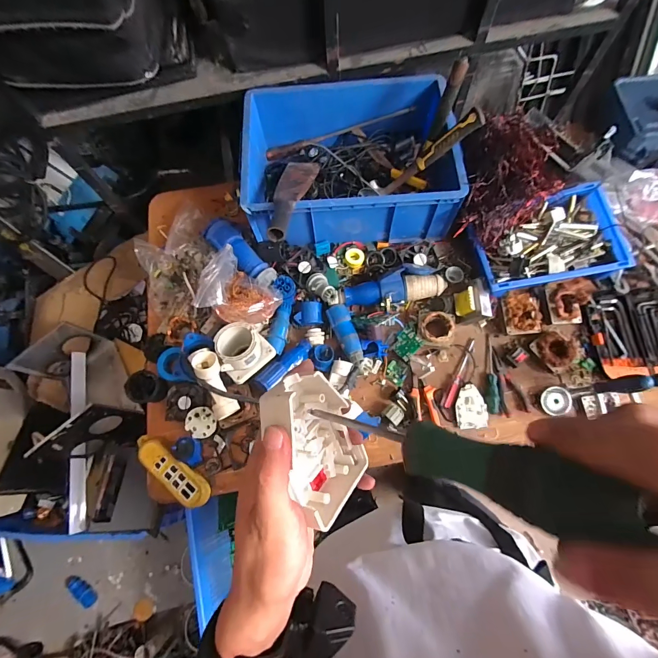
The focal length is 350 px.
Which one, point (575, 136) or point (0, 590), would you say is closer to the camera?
point (575, 136)

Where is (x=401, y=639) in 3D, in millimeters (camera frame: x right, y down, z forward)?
(57, 246, 280)

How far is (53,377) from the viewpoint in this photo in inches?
44.22

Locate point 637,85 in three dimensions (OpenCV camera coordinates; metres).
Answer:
(0.811, -0.640, 0.925)

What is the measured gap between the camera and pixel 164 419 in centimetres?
78.2

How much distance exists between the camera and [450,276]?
85.9cm

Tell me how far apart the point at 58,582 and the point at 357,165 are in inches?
70.85

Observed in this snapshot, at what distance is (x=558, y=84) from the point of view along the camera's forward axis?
1520 mm

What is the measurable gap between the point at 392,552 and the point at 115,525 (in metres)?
0.923

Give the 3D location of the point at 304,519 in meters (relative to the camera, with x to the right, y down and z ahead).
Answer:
(-0.015, 0.118, 0.218)

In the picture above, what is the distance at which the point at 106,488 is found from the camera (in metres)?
1.041

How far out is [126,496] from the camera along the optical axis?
100.7 cm

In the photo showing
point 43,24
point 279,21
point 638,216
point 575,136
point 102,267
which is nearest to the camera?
point 43,24

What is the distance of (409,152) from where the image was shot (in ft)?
3.234

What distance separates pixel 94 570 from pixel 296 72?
1.789m

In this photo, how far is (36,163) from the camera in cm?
124.2

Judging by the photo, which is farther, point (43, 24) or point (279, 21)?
point (279, 21)

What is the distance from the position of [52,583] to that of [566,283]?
1968mm

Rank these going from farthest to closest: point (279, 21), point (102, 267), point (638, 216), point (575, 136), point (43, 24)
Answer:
point (102, 267) > point (575, 136) > point (638, 216) > point (279, 21) > point (43, 24)

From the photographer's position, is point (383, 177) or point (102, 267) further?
point (102, 267)

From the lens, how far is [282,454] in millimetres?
203

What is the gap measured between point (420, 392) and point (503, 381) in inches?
7.39

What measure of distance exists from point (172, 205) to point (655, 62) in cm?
193.5
